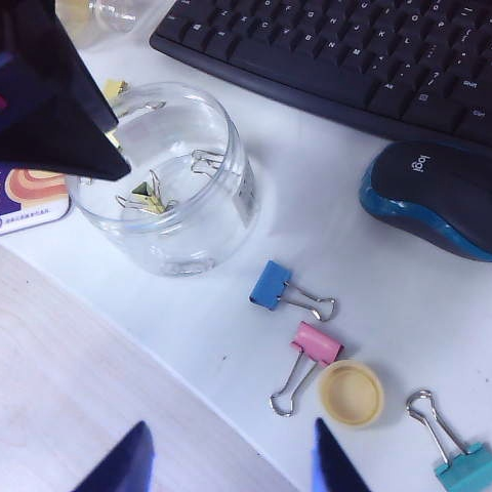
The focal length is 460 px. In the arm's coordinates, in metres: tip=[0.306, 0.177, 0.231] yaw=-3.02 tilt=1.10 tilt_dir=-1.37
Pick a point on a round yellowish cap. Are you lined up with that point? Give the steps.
Round yellowish cap: pixel (351, 390)
Spot straight below the gripper: (311, 487)
Gap right in the image: about 0.022 m
Gap up in the image: about 0.045 m
Image right, in the arm's axes = (cos(yaw), sin(yaw)) = (cos(-3.02), sin(-3.02)) = (-0.993, -0.121)
Image up, in the arm's axes = (-sin(yaw), cos(yaw)) = (0.121, -0.993)
Move = gap right * image right + gap up * image up = 0.022 * (-0.993, -0.121) + 0.045 * (0.121, -0.993) = (-0.016, -0.047) m
Goal = tip + move = (0.306, 0.177) + (-0.016, -0.047) = (0.290, 0.130) m
Distance to move = sqrt((-0.016)^2 + (-0.047)^2) = 0.050 m
Lined up (within 0.02 m)? 0.050 >= 0.02, so no
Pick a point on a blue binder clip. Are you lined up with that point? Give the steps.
Blue binder clip: pixel (274, 281)
Spot straight below the gripper: (311, 487)
Gap right in the image: about -0.019 m
Gap up in the image: about 0.106 m
Image right, in the arm's axes = (cos(yaw), sin(yaw)) = (cos(-3.02), sin(-3.02)) = (-0.993, -0.121)
Image up, in the arm's axes = (-sin(yaw), cos(yaw)) = (0.121, -0.993)
Move = gap right * image right + gap up * image up = -0.019 * (-0.993, -0.121) + 0.106 * (0.121, -0.993) = (0.032, -0.103) m
Goal = tip + move = (0.306, 0.177) + (0.032, -0.103) = (0.338, 0.074) m
Distance to move = sqrt(0.032^2 + (-0.103)^2) = 0.108 m
Lined up (within 0.02 m)? 0.108 >= 0.02, so no
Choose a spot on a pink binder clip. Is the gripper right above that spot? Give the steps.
Pink binder clip: pixel (310, 342)
Spot straight below the gripper: (311, 487)
Gap right in the image: about 0.001 m
Gap up in the image: about 0.068 m
Image right, in the arm's axes = (cos(yaw), sin(yaw)) = (cos(-3.02), sin(-3.02)) = (-0.993, -0.121)
Image up, in the arm's axes = (-sin(yaw), cos(yaw)) = (0.121, -0.993)
Move = gap right * image right + gap up * image up = 0.001 * (-0.993, -0.121) + 0.068 * (0.121, -0.993) = (0.007, -0.068) m
Goal = tip + move = (0.306, 0.177) + (0.007, -0.068) = (0.313, 0.109) m
Distance to move = sqrt(0.007^2 + (-0.068)^2) = 0.068 m
Lined up (within 0.02 m)? 0.068 >= 0.02, so no
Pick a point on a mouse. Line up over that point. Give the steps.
Mouse: pixel (449, 195)
Spot straight below the gripper: (311, 487)
Gap right in the image: about 0.080 m
Gap up in the image: about 0.136 m
Image right, in the arm's axes = (cos(yaw), sin(yaw)) = (cos(-3.02), sin(-3.02)) = (-0.993, -0.121)
Image up, in the arm's axes = (-sin(yaw), cos(yaw)) = (0.121, -0.993)
Move = gap right * image right + gap up * image up = 0.080 * (-0.993, -0.121) + 0.136 * (0.121, -0.993) = (-0.063, -0.145) m
Goal = tip + move = (0.306, 0.177) + (-0.063, -0.145) = (0.243, 0.032) m
Distance to move = sqrt((-0.063)^2 + (-0.145)^2) = 0.158 m
Lined up already (within 0.02 m)? 0.158 >= 0.02, so no
